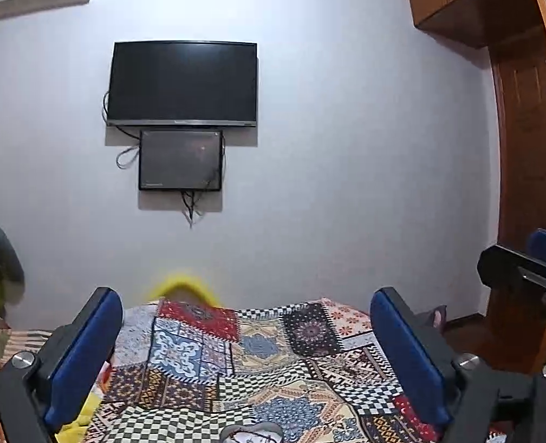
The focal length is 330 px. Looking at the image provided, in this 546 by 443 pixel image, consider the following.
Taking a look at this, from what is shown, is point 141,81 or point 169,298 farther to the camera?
point 169,298

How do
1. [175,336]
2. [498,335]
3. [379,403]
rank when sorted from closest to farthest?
[379,403] < [175,336] < [498,335]

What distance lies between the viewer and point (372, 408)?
510mm

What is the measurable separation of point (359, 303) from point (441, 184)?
88.5cm

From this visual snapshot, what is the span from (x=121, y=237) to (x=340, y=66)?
1472 mm

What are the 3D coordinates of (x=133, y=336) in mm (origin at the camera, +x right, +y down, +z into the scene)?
(-342, 293, 748)

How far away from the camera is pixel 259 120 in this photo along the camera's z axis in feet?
5.274

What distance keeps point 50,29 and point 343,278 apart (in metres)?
2.159

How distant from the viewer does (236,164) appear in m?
1.608

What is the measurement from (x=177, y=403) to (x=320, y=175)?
134.9 cm

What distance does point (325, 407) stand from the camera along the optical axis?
20.55 inches

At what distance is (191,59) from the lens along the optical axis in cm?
143.4

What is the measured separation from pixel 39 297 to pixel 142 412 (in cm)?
135.8

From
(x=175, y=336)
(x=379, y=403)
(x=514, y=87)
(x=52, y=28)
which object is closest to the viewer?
(x=379, y=403)

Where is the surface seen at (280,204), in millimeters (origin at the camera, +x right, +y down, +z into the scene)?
(37, -84, 1676)

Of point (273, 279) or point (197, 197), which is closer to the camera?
point (197, 197)

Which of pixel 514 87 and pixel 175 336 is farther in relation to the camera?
pixel 514 87

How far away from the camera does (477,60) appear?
6.267 ft

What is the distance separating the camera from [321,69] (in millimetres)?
1650

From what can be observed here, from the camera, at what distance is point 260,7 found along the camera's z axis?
1.540 meters

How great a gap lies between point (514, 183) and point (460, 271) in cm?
69.9

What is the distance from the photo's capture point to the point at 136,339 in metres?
0.742

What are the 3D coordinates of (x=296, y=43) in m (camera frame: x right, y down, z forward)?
(0.138, -0.949, 1.605)
